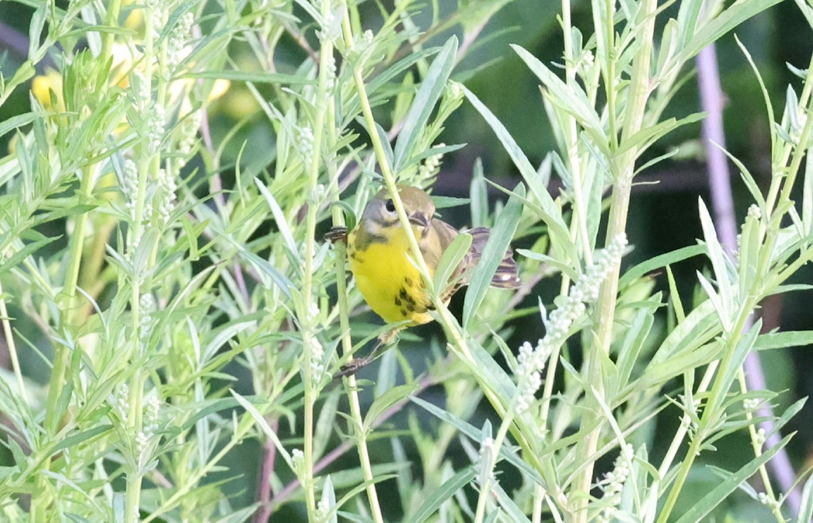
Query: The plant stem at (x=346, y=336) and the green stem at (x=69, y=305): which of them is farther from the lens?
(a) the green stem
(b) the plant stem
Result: a
